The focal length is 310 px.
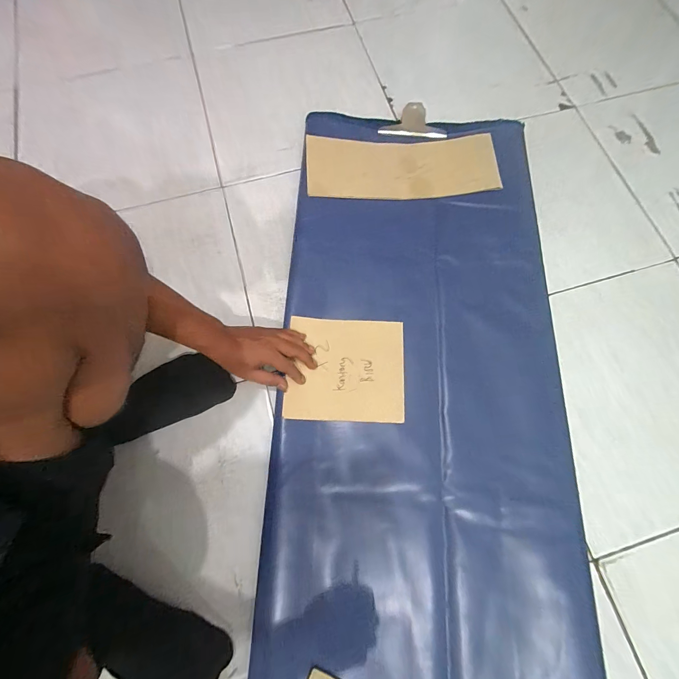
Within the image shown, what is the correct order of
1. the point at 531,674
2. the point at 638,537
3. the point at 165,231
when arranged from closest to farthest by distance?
the point at 531,674
the point at 638,537
the point at 165,231

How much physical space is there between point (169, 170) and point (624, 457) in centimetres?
98.1

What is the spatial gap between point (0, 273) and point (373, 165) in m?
0.605

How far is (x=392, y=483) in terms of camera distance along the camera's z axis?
460 mm

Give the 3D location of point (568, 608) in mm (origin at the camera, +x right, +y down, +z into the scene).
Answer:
(300, 352, 405)

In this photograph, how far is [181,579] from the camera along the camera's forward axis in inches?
17.04

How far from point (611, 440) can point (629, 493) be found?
79 mm

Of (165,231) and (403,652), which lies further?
(165,231)

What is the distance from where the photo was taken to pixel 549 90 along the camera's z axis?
70.4cm

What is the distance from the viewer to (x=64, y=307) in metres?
0.170

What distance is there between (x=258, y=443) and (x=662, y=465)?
2.090 feet

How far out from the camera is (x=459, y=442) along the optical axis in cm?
48.6

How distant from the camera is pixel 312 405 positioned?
0.493 meters

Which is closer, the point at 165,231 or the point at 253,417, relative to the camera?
the point at 253,417

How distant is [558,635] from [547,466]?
0.667 feet

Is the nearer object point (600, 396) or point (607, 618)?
point (607, 618)

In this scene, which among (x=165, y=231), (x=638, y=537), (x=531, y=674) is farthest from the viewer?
(x=165, y=231)

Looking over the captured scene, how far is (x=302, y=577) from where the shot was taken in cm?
42.0

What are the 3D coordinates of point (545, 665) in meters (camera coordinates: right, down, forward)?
(0.259, 0.410, 0.389)

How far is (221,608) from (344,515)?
0.207 m

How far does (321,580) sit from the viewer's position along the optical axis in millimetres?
423

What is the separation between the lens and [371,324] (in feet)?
1.759

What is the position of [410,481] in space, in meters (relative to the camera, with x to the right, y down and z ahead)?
(0.105, 0.212, 0.460)
